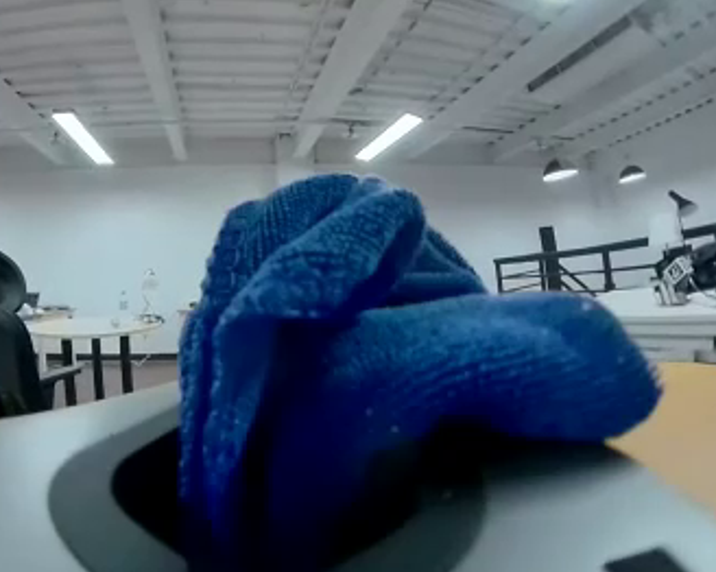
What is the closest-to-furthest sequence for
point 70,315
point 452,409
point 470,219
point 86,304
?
point 452,409 → point 70,315 → point 86,304 → point 470,219

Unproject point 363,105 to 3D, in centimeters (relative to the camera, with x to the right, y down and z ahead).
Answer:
(12.8, -196.5, 332.2)

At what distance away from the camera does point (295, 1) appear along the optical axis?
66.23 inches

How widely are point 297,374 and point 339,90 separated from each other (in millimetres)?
3073

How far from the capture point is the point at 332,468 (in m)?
0.074

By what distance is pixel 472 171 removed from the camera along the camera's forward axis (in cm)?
465.9

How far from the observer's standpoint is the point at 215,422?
65mm

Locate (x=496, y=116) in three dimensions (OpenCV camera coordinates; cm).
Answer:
(191.6, -209.7, 394.2)

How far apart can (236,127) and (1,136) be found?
3046 millimetres

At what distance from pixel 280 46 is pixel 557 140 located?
4.134 meters

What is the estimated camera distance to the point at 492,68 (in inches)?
117.06

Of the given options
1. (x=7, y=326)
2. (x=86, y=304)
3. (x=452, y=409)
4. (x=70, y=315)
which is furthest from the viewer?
(x=86, y=304)

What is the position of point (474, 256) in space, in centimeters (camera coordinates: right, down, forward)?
(163.7, -37.0, 468.0)

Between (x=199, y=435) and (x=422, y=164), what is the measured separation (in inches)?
186.59

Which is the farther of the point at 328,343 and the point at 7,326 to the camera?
the point at 7,326

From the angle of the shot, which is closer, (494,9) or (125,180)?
(494,9)

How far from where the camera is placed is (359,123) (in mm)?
3606

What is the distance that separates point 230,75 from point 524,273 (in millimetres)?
3662

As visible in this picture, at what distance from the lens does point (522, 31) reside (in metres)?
2.363

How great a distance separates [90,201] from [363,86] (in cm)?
338.4

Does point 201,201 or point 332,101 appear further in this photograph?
point 201,201

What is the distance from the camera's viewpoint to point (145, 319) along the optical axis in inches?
78.63

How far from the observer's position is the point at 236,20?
5.735 feet
